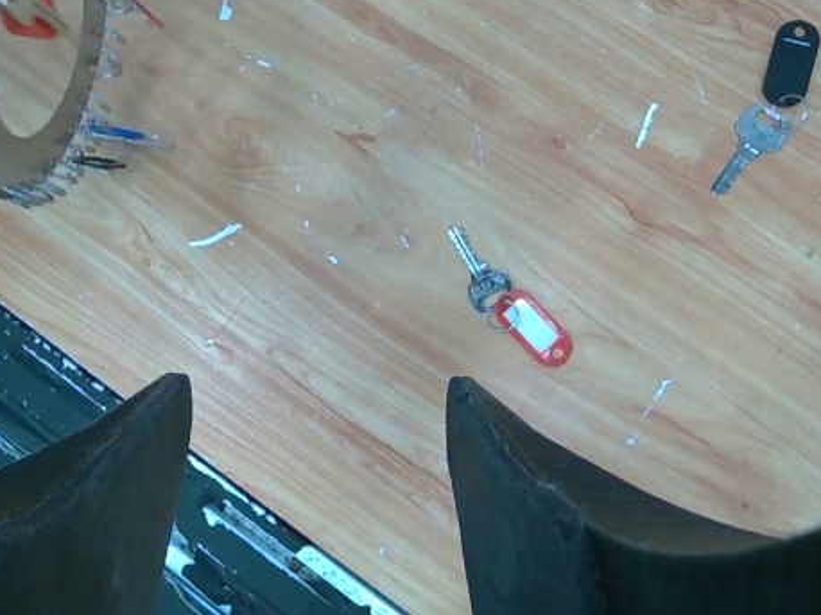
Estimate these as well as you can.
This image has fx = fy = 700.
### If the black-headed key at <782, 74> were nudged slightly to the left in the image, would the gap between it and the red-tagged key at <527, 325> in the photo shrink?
yes

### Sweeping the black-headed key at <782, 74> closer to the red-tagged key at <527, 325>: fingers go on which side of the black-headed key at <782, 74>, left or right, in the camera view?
right

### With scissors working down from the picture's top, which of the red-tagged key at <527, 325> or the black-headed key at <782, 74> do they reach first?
the black-headed key

